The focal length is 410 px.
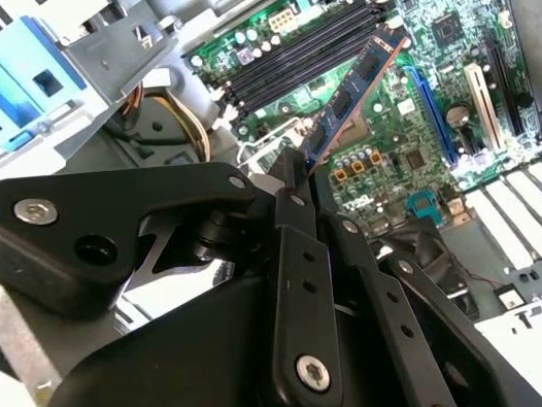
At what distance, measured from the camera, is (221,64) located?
338 mm

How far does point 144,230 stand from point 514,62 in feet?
1.174

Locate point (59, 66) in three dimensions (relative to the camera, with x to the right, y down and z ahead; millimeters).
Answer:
(-99, -64, 190)

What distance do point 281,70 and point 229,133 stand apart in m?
0.083

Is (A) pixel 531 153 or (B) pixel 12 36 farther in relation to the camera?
(A) pixel 531 153

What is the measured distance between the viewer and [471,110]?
1.162ft

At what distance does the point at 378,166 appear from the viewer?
1.275ft

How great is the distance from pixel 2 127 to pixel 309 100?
0.231 metres

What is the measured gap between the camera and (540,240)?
317mm

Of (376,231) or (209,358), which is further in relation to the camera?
(376,231)

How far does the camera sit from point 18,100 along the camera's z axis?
0.203 meters

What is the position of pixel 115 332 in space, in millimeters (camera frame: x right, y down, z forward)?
(-26, 22, 71)

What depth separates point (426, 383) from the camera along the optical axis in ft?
0.228

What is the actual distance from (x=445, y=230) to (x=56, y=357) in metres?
0.373

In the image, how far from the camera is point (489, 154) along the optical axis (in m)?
0.377

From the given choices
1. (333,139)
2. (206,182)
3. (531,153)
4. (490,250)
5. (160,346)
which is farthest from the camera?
(531,153)

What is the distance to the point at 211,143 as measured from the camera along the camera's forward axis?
39.1 centimetres
